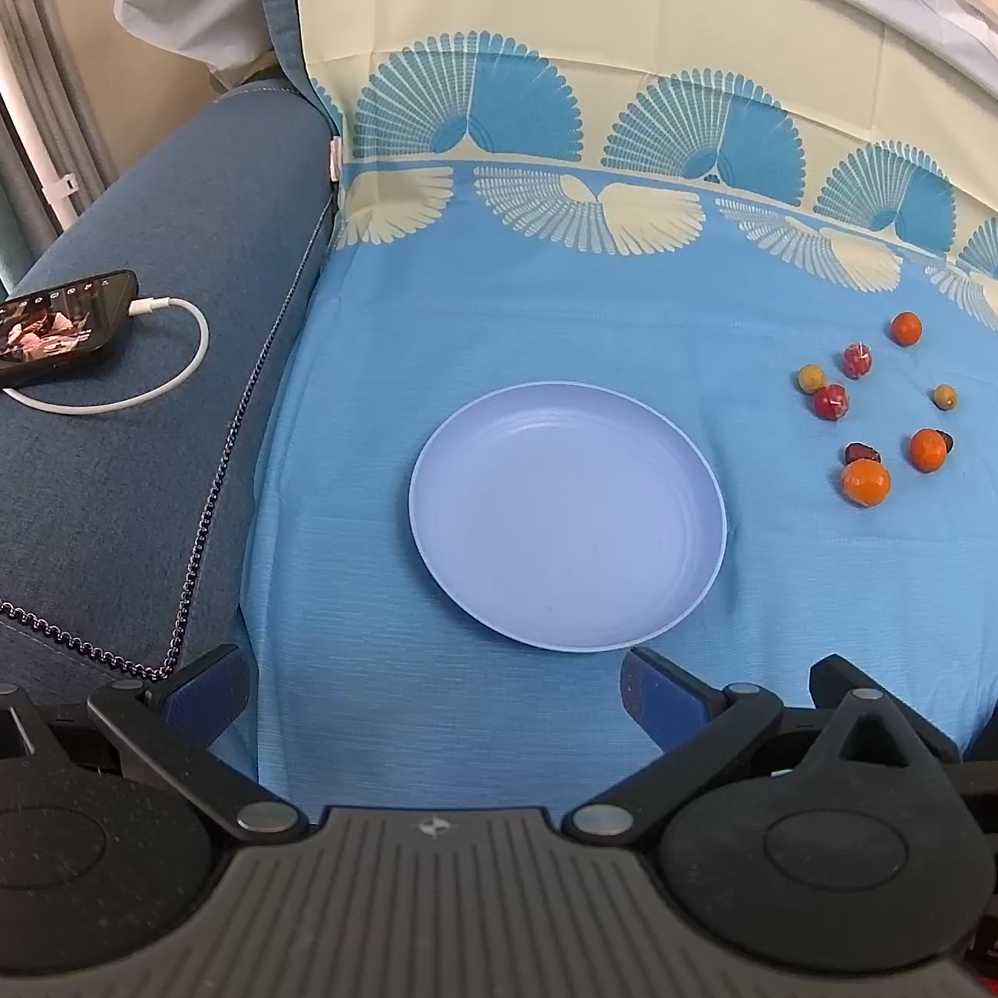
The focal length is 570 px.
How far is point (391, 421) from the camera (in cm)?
40.5
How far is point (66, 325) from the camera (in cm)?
24.2
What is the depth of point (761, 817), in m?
0.054
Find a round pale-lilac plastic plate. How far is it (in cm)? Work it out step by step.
Pixel: (685, 477)
Edge pixels: (416, 460), (718, 573)
Size in the image = √((718 − 416)² + (573 − 460)²) = 322 px
True size ≈ 19.7 cm
Depth = focal length × true size / size in the image = 570 × 19.7 / 322 = 34.9 cm
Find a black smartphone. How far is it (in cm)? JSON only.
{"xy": [21, 338], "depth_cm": 23.7}
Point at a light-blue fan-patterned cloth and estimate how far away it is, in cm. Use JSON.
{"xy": [532, 306], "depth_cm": 47.5}
